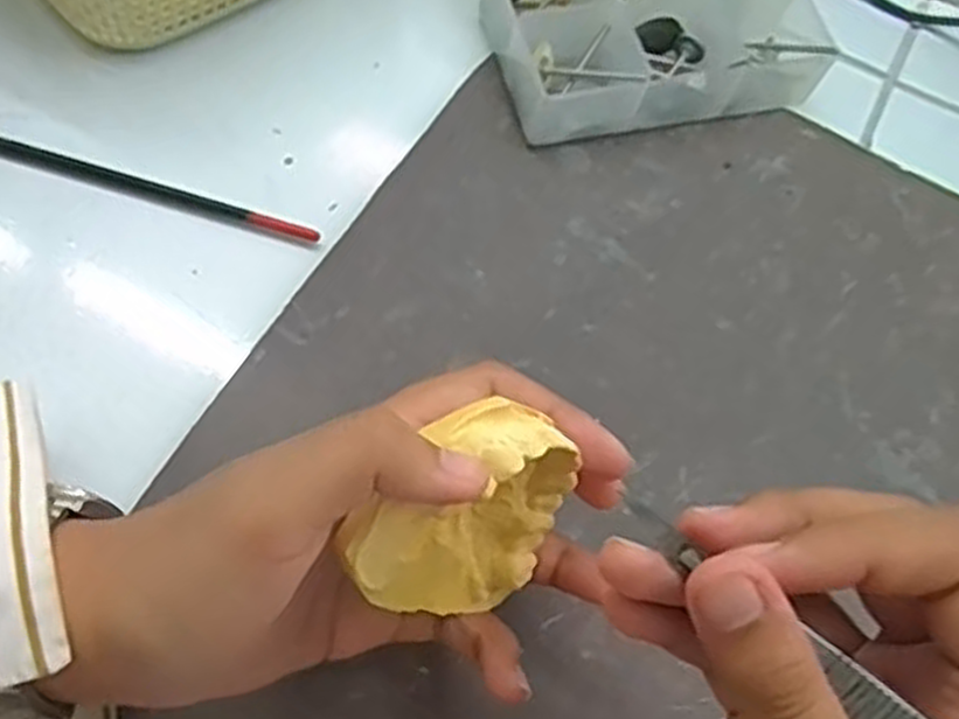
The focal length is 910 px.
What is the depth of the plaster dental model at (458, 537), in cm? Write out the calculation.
Endpoints: (546, 415), (385, 612)
Actual size: about 6.4 cm
Apparent size = sqrt((546 - 385)^2 + (612 - 415)^2) = 254 px
Distance = focal length * actual size / apparent size = 910 * 6.4 / 254 = 22.9 cm
